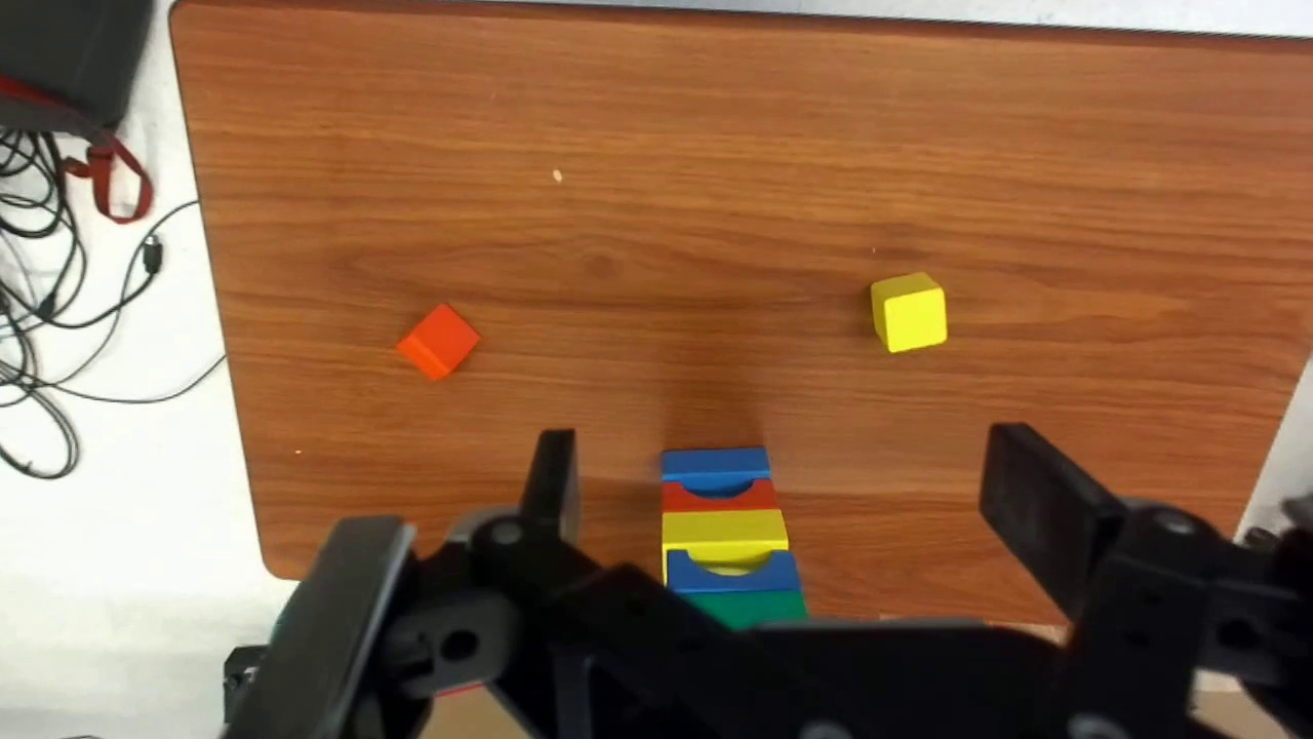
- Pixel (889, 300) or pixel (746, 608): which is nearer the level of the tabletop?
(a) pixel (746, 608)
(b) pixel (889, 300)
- (b) pixel (889, 300)
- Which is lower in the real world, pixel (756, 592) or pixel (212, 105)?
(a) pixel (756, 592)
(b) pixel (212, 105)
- (b) pixel (212, 105)
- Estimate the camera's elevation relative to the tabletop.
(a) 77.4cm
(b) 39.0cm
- (b) 39.0cm
